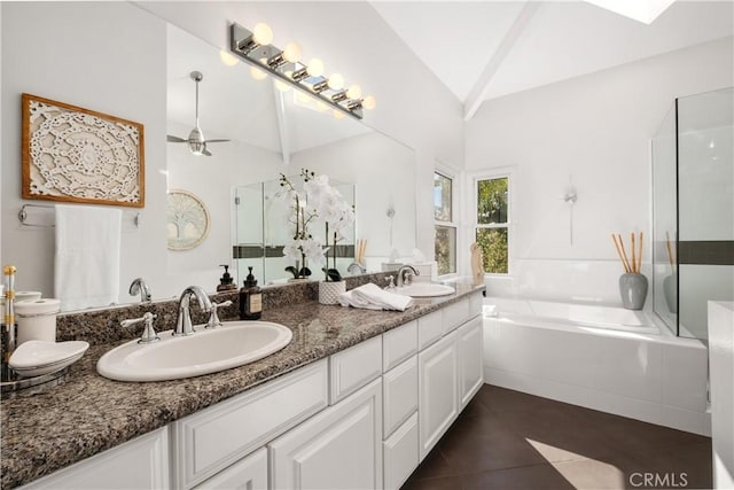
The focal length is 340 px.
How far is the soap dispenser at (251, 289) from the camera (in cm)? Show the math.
Endpoints: (251, 266), (251, 320)
Real size: about 20.9 cm
Size in pixels = 320 - 266 = 54 px
Depth = focal length * real size / size in pixels = 340 * 20.9 / 54 = 131.6 cm
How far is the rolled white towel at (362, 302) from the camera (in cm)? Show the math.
Endpoints: (339, 302), (381, 307)
Real size: about 20.5 cm
Size in pixels = sqrt((381 - 339)^2 + (307 - 302)^2) = 42 px
Depth = focal length * real size / size in pixels = 340 * 20.5 / 42 = 166.0 cm
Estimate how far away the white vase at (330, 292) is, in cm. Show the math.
Endpoints: (318, 291), (346, 291)
Real size: about 14.2 cm
Size in pixels = 346 - 318 = 28 px
Depth = focal length * real size / size in pixels = 340 * 14.2 / 28 = 172.4 cm
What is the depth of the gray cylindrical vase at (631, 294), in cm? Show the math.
Endpoints: (633, 272), (633, 310)
Real size: about 33.6 cm
Size in pixels = 310 - 272 = 38 px
Depth = focal length * real size / size in pixels = 340 * 33.6 / 38 = 300.6 cm
